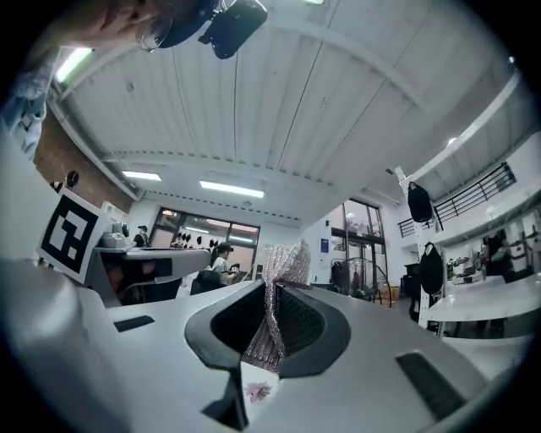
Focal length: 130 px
Checking: how far is the spot at pixel column 168, row 194 from my camera right now, in feet? Digits only.
Answer:
11.1
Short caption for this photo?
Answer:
Gripper holding shiny pinkish mesh, workshop behind
Which is nearer to us in this shot, the spot at pixel column 332, row 308 or the point at column 281, row 269?
Answer:
spot at pixel column 332, row 308
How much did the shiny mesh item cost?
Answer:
Can't tell from a photo
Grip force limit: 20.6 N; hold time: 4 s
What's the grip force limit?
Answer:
20.6 N
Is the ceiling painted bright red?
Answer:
No, the ceiling is whitish grey.
